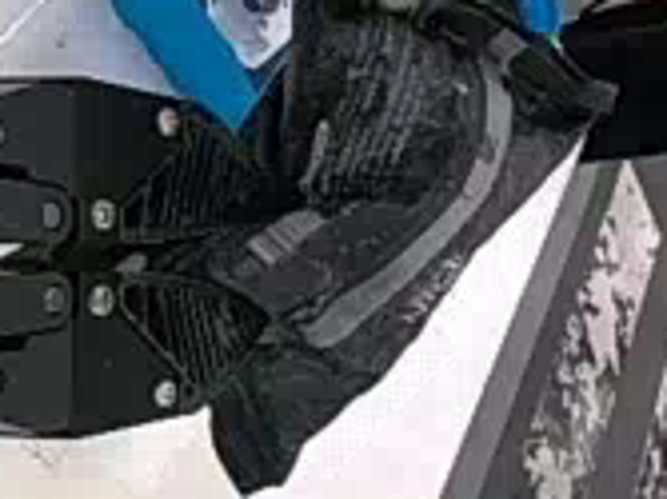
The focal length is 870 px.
Between the surface at <465, 449> and the surface at <1, 29>, the lens is nearest to the surface at <1, 29>.
Between the surface at <421, 357> and the surface at <465, 449>, the distance is 1.49 m.
From the camera, the surface at <585, 221> is more distant than the surface at <421, 357> by 2.02 m.
As for the surface at <637, 493> and the surface at <369, 469>, the farther away is the surface at <637, 493>.
The 3D distance between the surface at <585, 221> and the surface at <369, 469> comes to 2.21 m.
